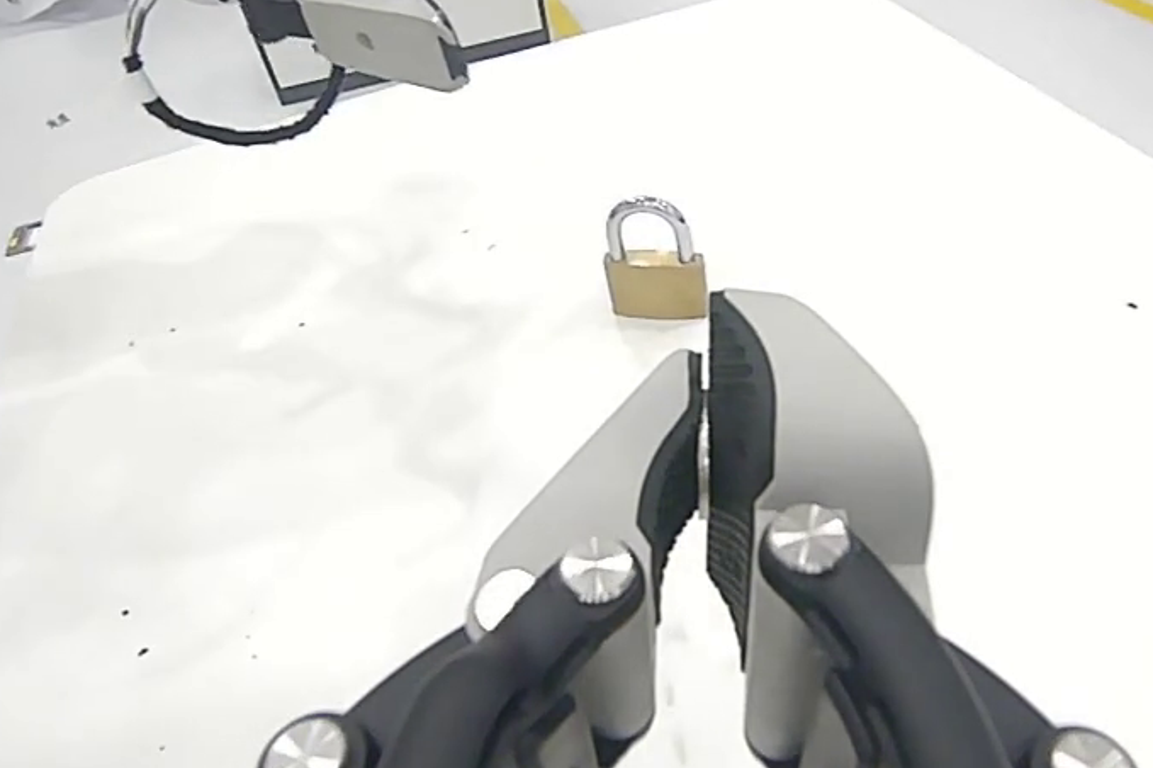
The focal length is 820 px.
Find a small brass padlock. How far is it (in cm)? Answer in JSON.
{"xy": [654, 271], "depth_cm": 36.1}
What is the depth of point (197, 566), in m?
0.30
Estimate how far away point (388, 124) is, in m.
0.55
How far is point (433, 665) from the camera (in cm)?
8.1
